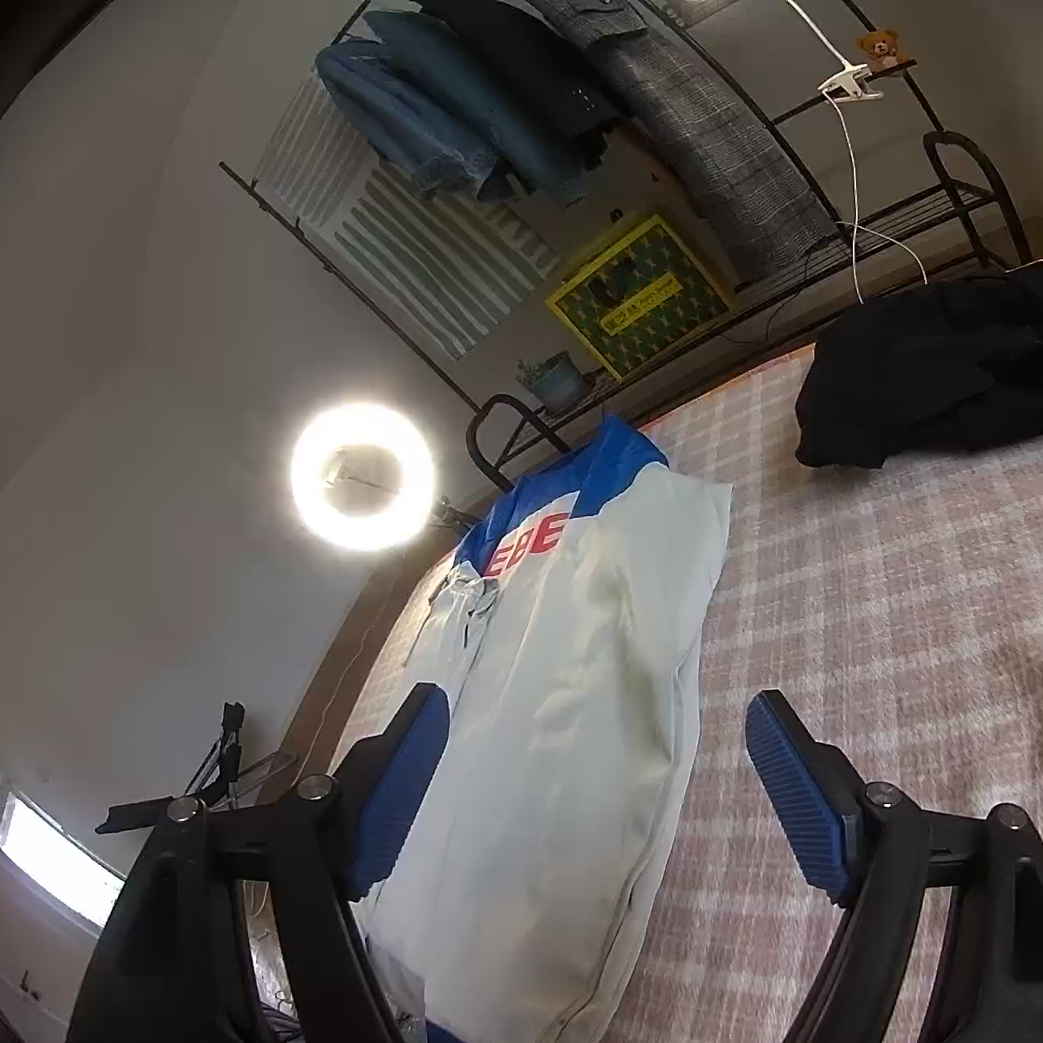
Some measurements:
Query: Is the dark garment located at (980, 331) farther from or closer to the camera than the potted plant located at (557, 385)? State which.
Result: closer
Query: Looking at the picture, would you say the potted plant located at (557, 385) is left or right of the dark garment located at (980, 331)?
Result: left
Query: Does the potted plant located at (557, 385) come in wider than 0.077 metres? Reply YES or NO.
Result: YES
